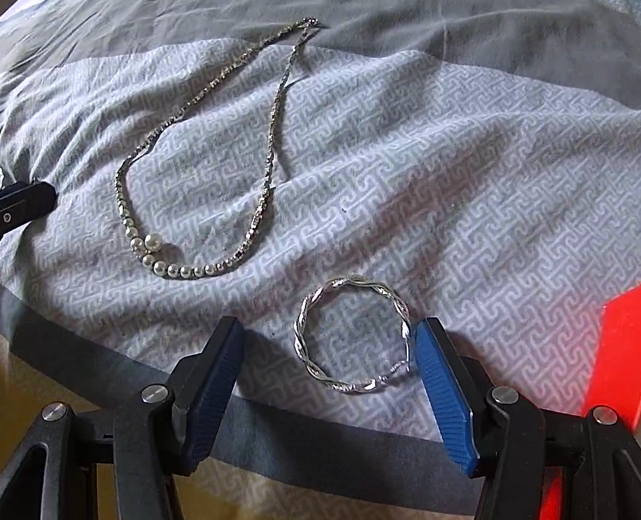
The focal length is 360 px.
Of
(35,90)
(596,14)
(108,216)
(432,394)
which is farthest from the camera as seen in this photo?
(35,90)

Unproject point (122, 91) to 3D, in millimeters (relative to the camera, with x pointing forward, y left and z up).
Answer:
(176, 120, 99)

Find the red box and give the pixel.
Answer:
[631, 336]

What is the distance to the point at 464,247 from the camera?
123 mm

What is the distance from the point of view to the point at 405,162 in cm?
13.8

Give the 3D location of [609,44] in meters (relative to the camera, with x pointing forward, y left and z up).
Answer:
(0.155, -0.202, 0.146)

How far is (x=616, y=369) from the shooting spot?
0.08 metres

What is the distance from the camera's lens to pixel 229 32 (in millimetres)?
190

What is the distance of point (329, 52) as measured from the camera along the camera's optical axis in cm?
17.3

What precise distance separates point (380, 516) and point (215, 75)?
21.3cm

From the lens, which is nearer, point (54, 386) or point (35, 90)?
point (54, 386)

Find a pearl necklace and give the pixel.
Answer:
(205, 161)

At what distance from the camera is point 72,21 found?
0.874 ft

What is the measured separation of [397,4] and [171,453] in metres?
0.26

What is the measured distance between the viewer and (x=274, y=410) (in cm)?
10.9

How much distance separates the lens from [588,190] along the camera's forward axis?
12.2 centimetres

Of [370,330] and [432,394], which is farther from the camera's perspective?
[370,330]

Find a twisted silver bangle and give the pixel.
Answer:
(352, 336)

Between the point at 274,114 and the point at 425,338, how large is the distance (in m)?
0.12

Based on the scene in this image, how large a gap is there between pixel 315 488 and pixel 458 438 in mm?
52
